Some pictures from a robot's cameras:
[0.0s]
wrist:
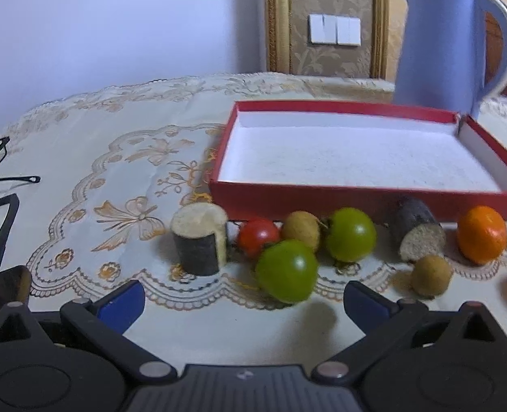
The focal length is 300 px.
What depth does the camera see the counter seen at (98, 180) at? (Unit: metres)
Around 0.284m.
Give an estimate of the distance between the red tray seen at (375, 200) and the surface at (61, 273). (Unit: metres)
approx 0.231m
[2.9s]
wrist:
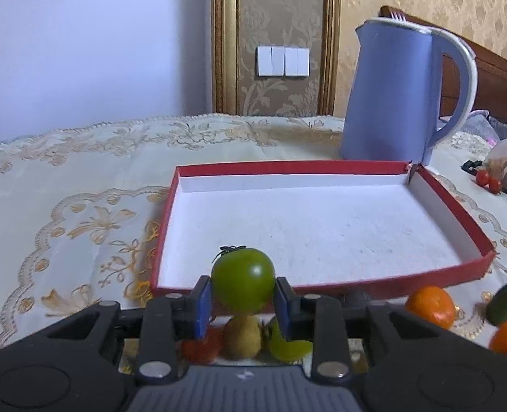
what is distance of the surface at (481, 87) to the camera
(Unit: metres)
I'd estimate 1.146m.
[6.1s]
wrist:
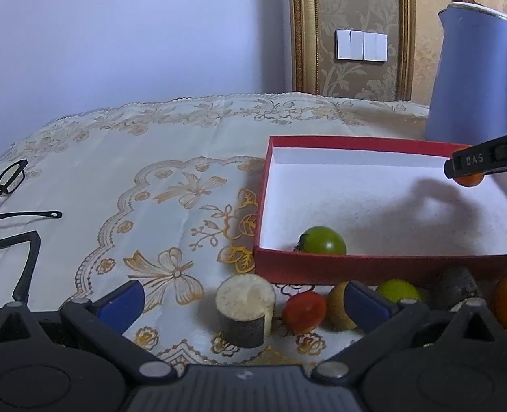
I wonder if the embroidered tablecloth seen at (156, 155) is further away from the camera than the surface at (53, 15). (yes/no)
no
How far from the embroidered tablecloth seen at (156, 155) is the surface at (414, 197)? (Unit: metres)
I get 0.331m.
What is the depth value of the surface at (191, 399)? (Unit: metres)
I'd say 0.050m.
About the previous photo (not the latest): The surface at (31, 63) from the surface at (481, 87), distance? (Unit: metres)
Best guess: 1.921m.
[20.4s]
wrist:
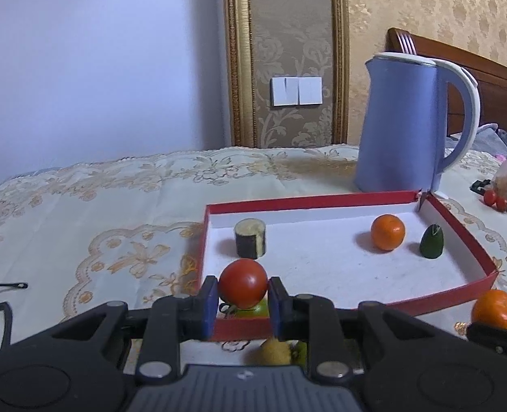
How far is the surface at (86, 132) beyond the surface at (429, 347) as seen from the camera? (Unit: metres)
The surface at (86, 132) is farther by 0.776m.
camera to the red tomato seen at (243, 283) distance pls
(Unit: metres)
0.139m from the camera.
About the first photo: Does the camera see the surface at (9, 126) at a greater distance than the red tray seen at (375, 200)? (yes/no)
yes
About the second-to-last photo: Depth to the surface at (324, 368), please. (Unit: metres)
Roughly 0.061m from the viewpoint.
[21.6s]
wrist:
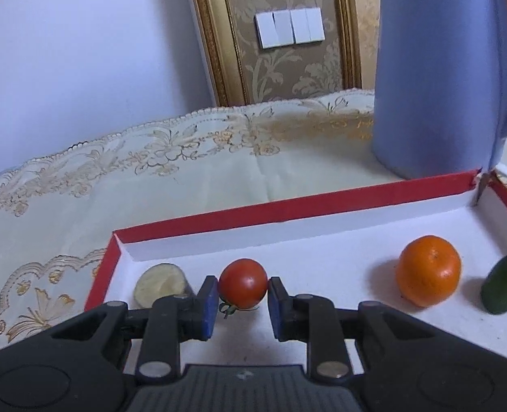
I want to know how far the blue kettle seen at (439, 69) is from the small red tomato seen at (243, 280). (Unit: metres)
0.227m
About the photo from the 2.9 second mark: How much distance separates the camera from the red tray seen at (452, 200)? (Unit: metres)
Close to 0.307m.
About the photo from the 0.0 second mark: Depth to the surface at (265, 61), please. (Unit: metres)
That's 0.849m.
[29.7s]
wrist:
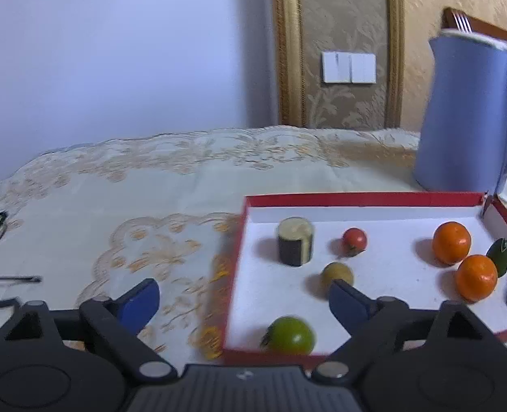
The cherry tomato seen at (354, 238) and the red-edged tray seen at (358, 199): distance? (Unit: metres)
It comes to 0.066m.
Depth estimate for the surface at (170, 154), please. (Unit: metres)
Maybe 0.534m.
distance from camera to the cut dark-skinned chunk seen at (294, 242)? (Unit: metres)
It's roughly 0.266m from the lens.
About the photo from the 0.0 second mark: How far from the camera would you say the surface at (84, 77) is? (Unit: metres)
Depth: 0.810m.
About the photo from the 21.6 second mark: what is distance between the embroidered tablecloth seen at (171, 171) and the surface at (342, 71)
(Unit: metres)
roughly 0.623m
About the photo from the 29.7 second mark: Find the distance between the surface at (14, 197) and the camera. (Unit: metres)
Around 0.451m.
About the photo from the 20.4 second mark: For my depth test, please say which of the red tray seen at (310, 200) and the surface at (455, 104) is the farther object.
The surface at (455, 104) is deeper.
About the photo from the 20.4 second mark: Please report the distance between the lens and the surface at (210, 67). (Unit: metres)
About 0.879m.
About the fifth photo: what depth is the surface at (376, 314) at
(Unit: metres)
0.088m.
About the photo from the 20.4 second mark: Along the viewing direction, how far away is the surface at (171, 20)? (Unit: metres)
Depth: 0.775m.
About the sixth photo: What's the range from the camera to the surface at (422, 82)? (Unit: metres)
It's roughly 0.871m from the lens.
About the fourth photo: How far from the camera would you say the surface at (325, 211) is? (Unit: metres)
I'd say 0.400m.
